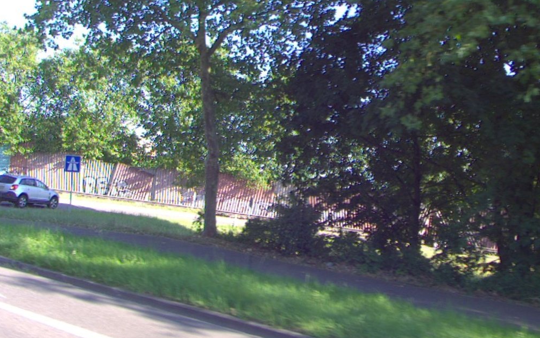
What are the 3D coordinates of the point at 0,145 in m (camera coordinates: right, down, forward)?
(-30.43, -2.42, 61.30)

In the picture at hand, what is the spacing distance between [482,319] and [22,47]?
14513 mm

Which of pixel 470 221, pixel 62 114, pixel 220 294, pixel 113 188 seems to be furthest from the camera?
pixel 62 114

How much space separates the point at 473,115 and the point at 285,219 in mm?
6698

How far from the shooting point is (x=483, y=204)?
43.1 feet

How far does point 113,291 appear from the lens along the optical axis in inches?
319

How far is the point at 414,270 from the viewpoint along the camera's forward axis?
14113mm

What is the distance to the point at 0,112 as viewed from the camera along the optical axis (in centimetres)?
6160

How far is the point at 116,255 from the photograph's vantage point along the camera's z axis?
402 inches

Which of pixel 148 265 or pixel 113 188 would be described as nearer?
pixel 148 265

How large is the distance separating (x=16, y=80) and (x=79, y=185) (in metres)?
13.0

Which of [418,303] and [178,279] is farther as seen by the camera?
[418,303]

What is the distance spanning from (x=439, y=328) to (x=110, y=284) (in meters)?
5.00

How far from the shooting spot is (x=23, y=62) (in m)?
62.5

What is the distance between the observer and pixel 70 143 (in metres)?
60.8

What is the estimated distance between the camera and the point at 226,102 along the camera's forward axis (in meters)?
18.3

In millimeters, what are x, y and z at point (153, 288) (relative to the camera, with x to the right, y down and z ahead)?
(-1768, 1739, 7954)

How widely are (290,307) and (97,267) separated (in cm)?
362

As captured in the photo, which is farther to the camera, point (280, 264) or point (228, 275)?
point (280, 264)

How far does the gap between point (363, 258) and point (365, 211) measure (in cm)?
342

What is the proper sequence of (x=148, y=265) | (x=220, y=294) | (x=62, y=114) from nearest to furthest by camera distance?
(x=220, y=294) < (x=148, y=265) < (x=62, y=114)

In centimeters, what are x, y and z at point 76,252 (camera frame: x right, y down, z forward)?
(-356, 147, 976)

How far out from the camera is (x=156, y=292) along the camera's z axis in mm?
7861
